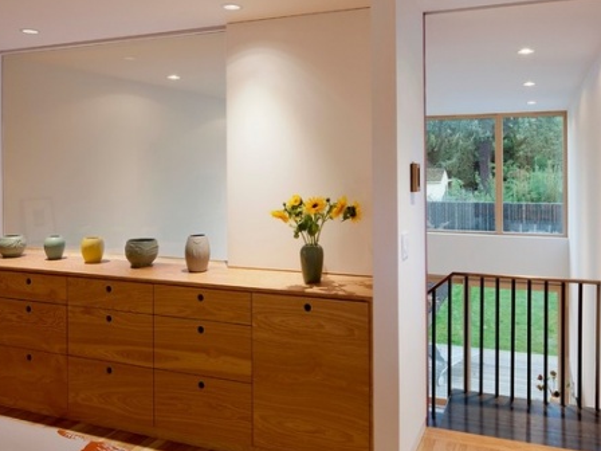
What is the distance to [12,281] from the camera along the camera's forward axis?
3.62 metres

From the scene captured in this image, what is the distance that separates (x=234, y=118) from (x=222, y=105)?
0.21m

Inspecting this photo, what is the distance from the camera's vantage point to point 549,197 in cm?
819

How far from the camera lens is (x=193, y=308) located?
10.0 feet

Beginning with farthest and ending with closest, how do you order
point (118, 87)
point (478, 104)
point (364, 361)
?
point (478, 104)
point (118, 87)
point (364, 361)

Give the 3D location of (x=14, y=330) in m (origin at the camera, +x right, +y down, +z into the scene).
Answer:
(-1.73, 0.64, 3.65)

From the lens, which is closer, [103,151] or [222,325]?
[222,325]

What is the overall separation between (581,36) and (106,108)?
125 inches

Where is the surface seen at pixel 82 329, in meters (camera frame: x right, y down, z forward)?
(-1.23, 0.59, 3.40)

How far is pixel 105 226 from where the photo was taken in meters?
4.03

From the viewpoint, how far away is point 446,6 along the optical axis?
294 cm

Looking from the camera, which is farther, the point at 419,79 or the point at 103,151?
the point at 103,151

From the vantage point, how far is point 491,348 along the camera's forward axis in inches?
348

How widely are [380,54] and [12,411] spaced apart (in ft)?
9.90

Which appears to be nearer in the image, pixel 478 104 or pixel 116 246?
pixel 116 246

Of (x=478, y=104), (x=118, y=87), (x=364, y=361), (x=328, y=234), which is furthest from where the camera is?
(x=478, y=104)

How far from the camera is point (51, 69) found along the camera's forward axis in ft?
13.7

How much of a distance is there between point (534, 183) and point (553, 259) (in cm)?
113

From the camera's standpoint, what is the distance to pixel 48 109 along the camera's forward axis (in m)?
4.21

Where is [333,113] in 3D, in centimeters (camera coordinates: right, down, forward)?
(18, -60, 313)

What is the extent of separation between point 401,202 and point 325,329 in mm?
696

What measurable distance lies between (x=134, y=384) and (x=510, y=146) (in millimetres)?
6733

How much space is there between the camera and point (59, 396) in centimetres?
352
